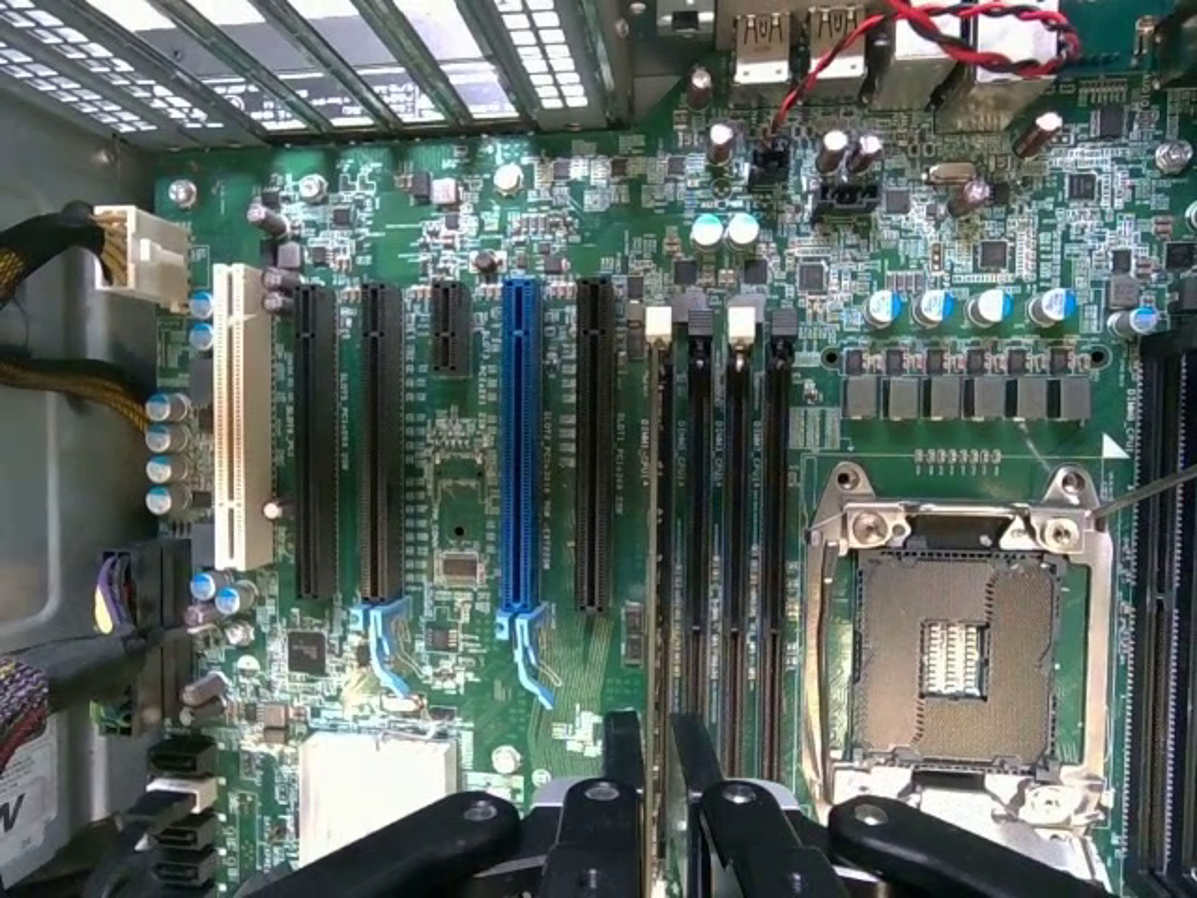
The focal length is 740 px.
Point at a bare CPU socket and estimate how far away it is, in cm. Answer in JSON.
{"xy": [954, 644], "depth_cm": 19.4}
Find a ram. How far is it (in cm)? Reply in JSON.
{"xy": [659, 562], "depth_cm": 19.7}
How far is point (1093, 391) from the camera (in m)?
0.188
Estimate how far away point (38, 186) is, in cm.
19.2
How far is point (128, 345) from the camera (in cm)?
22.0
